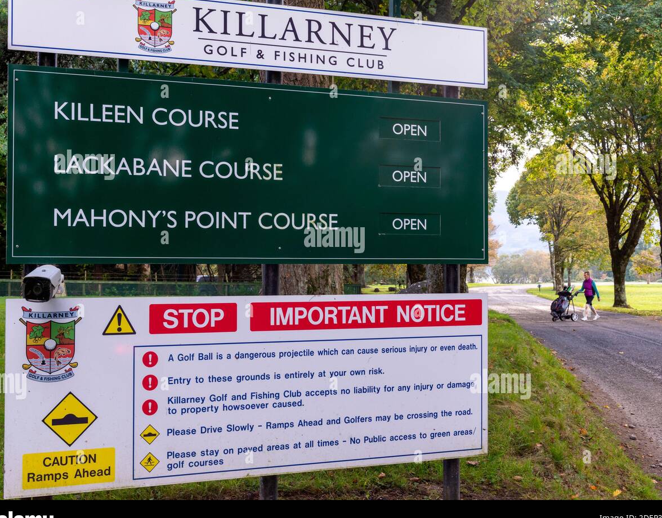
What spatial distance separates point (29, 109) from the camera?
362cm

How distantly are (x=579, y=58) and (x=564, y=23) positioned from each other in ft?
8.89

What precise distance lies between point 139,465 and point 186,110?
228 cm

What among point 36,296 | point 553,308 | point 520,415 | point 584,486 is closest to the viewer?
point 36,296

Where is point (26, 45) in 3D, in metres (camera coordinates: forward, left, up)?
(3.69, 1.89, 1.33)

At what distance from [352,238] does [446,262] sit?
0.74m

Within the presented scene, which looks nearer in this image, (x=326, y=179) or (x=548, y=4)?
(x=326, y=179)

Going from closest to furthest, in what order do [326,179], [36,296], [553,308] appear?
[36,296], [326,179], [553,308]

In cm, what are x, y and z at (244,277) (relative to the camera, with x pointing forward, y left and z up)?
(2508, 370, -79)

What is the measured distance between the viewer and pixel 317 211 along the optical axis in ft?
13.3

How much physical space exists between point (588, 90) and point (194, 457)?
16.2 m

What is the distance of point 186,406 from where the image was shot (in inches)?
147

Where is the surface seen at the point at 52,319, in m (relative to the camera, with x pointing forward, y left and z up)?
(3.57, 1.68, -0.37)

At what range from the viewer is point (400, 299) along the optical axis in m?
4.12

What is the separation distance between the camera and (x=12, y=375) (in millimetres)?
3513

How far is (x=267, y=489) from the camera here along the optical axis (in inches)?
157

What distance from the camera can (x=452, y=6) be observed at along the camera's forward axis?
43.0ft

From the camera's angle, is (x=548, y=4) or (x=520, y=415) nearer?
(x=520, y=415)

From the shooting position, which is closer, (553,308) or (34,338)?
(34,338)

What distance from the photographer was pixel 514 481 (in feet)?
17.2

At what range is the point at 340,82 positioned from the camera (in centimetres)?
1156

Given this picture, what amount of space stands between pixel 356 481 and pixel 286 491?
2.12ft
